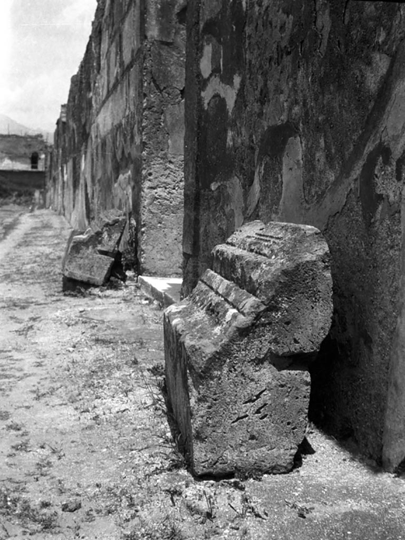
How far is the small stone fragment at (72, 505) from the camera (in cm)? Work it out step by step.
Opposite edges: (61, 508), (81, 503)
Real size ≈ 5.5 cm
Apparent size = √((81 − 61)² + (508 − 503)²) = 21 px
Focal length ≈ 660 px
Depth = focal length × real size ÷ apparent size = 660 × 5.5 ÷ 21 = 172.9 cm
